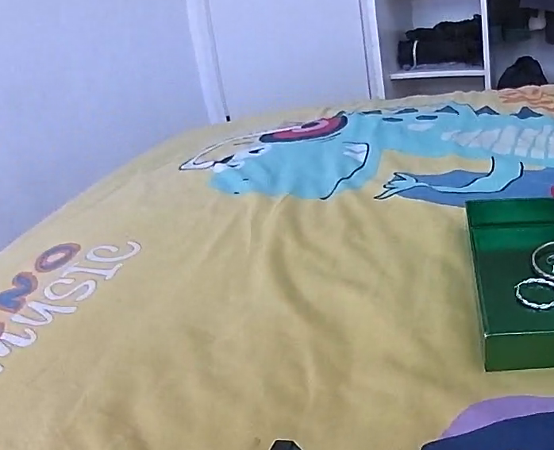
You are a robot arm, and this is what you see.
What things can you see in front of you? I can see a yellow bed cover with a cartoon print, a green tray holding ring-shaped items, a white shelf with dark items on it, and a pale wall.
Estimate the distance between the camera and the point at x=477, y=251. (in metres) Close to 0.446 meters.
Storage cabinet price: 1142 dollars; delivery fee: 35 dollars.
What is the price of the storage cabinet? The storage cabinet costs 1142 dollars.
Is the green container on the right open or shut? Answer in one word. Open
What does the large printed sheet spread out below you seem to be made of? Soft woven fabric
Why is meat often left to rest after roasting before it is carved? Resting helps the meat hold on to its juices, so it stays moist when cut.
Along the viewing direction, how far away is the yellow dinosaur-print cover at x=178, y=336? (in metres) Somewhere near 0.446 meters.
